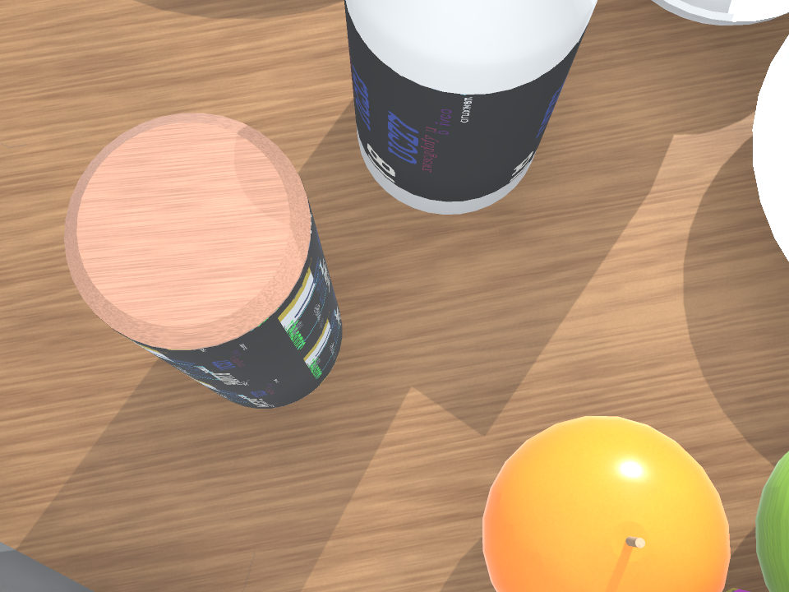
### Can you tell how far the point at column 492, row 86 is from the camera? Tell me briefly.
Around 233 mm.

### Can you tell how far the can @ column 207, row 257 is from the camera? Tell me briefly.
Around 194 mm.

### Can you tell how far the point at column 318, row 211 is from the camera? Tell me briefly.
Around 336 mm.

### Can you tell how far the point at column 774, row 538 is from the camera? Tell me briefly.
Around 270 mm.

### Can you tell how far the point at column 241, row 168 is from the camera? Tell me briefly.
Around 198 mm.

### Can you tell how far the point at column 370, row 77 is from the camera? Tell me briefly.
Around 256 mm.

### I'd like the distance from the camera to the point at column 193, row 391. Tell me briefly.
Close to 322 mm.

